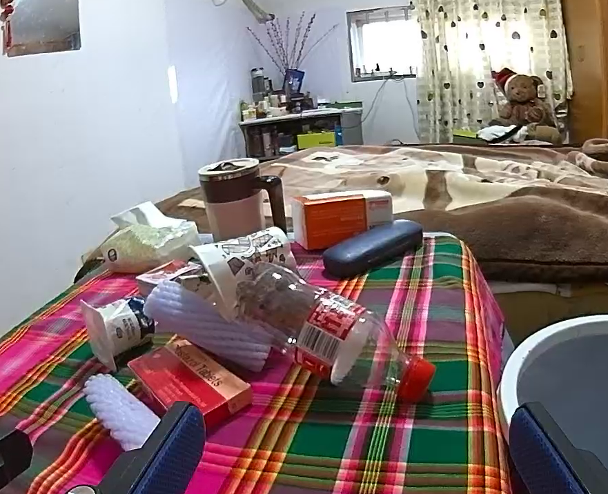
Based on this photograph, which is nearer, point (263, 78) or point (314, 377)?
point (314, 377)

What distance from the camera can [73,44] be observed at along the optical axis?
146.3cm

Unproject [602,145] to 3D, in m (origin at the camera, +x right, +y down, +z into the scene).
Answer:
(1.066, -0.410, 1.249)

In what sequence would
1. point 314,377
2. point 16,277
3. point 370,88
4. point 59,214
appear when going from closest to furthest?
point 314,377, point 16,277, point 59,214, point 370,88

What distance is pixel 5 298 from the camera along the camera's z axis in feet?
4.092

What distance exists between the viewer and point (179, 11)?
2.073m

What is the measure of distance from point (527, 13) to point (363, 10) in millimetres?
1107

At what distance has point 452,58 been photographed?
2.477 meters

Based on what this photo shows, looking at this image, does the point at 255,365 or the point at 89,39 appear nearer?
the point at 255,365

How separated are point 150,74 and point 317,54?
52.88 inches

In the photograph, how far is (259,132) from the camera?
2.780m

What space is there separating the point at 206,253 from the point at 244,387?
0.107 metres

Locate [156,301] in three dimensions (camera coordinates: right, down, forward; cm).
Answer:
(-12.2, 4.2, 33.5)

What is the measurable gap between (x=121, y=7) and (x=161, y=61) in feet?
1.290

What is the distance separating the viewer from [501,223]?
70.8cm

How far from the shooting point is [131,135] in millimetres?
1850

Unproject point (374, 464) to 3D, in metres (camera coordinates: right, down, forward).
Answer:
(0.039, 0.126, 0.223)

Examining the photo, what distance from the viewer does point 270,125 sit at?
2786 mm

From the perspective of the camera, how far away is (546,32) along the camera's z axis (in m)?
2.149

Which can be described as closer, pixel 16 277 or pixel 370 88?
pixel 16 277

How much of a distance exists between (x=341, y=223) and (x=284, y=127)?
2375mm

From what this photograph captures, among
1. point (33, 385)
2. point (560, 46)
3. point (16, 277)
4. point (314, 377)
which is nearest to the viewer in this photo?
point (314, 377)

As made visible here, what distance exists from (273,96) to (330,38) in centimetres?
58.5
